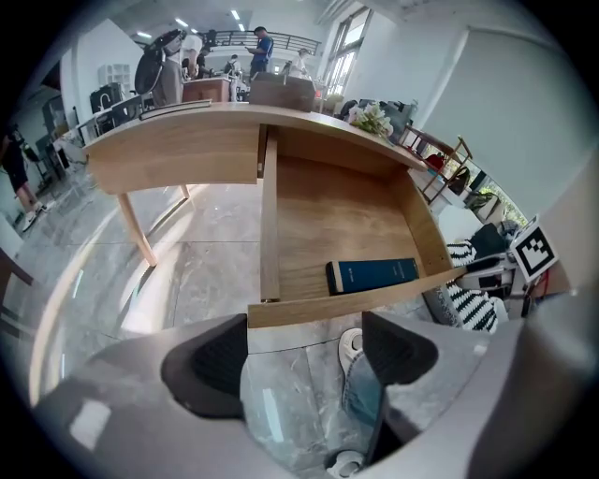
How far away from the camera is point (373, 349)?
0.064 m

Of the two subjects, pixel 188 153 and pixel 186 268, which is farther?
pixel 186 268

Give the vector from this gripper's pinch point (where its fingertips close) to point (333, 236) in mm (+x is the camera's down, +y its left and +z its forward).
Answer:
(-65, -40, 109)

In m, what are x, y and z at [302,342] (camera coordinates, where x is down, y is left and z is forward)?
(0.292, 0.002, 0.363)

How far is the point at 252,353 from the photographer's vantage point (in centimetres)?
31.6

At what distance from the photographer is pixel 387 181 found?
344 mm

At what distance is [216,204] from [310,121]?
25.82 inches

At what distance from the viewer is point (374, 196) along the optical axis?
29.7 cm

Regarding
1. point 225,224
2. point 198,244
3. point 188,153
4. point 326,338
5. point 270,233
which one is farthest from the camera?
point 225,224

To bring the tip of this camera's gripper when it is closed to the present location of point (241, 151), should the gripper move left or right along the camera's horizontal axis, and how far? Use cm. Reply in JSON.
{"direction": "left", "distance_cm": 11.1}

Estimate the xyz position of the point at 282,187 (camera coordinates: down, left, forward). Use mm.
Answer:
(-98, 37, 234)

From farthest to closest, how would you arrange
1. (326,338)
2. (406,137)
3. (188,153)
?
(406,137)
(326,338)
(188,153)

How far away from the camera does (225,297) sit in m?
0.395

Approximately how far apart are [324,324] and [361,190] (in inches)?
15.74

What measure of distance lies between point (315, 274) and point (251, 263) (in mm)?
370

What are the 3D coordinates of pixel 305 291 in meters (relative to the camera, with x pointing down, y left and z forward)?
(0.061, -0.003, 0.173)

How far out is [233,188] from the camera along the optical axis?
2.449 ft

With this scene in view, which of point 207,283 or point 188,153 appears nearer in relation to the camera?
point 188,153

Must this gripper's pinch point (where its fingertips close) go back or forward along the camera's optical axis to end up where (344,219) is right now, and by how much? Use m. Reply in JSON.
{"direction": "forward", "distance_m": 0.131}

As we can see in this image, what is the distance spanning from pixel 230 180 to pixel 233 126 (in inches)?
4.11

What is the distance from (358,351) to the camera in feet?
1.111

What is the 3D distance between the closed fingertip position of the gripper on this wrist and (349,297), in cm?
3.5

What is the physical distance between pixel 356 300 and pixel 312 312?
1.73 inches

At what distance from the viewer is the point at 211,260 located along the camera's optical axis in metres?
0.456

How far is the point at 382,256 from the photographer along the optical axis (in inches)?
9.06

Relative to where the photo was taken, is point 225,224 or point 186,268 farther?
point 225,224

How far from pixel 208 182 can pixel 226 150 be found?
8.1 centimetres
